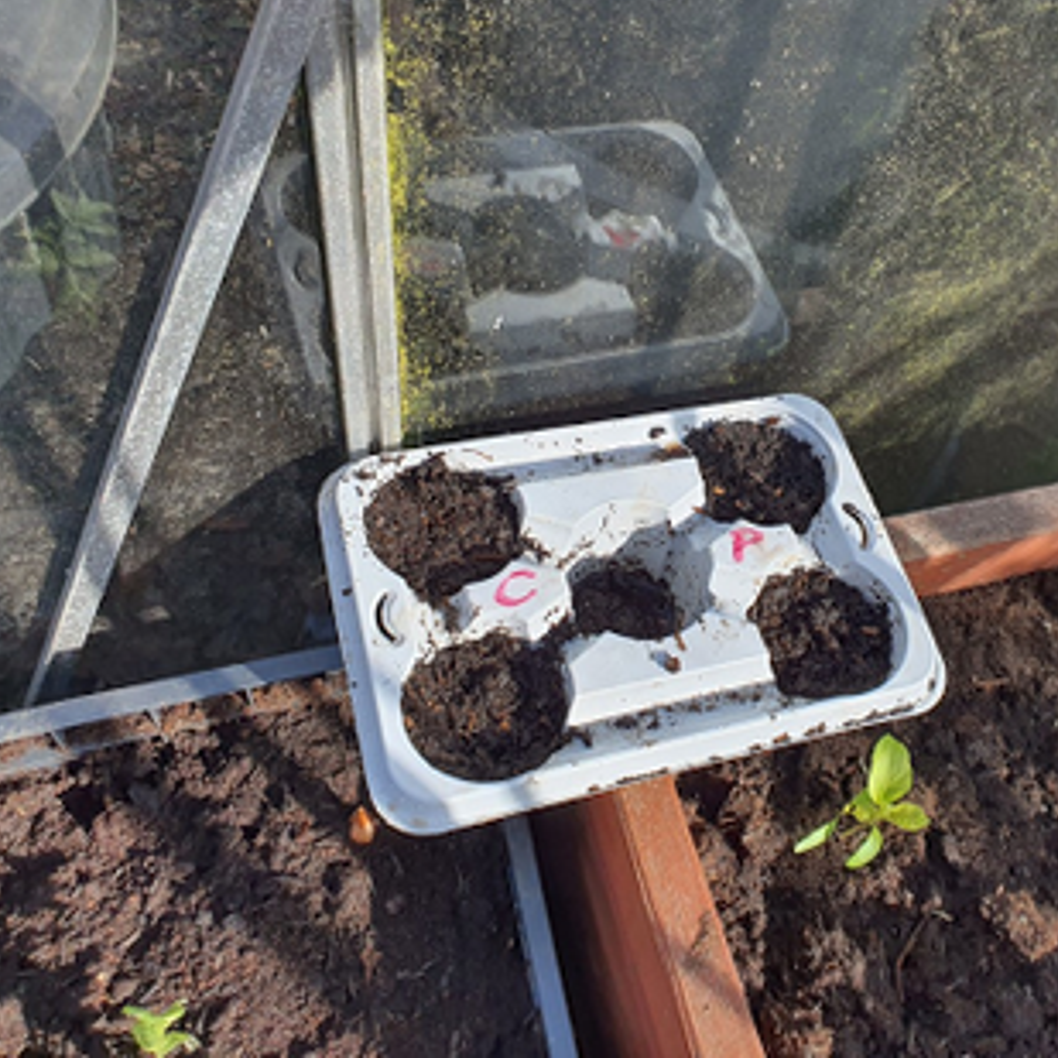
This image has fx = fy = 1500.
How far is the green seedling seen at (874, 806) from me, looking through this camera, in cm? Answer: Close to 64.4 cm.
